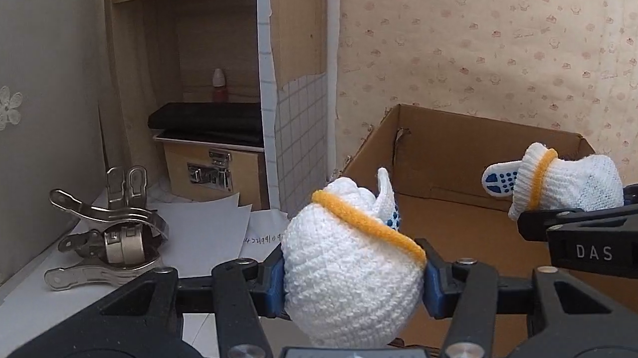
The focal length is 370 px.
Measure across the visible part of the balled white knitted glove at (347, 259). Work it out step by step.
Real span ≈ 4.4 cm
Endpoints: (284, 263), (424, 255)
Span in the image = √((424 - 284)² + (263 - 255)²) = 140 px
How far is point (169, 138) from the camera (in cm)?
39.0
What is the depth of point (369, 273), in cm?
10.7
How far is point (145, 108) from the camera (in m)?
0.400
